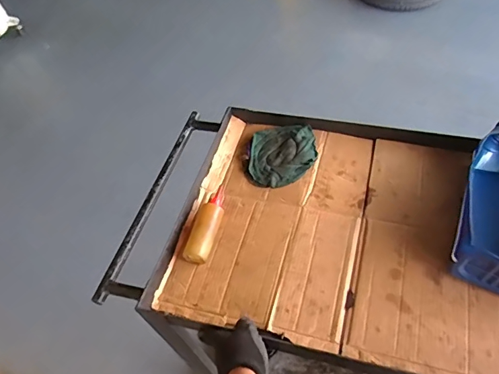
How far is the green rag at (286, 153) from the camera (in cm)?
89.4
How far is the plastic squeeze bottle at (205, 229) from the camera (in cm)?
79.8
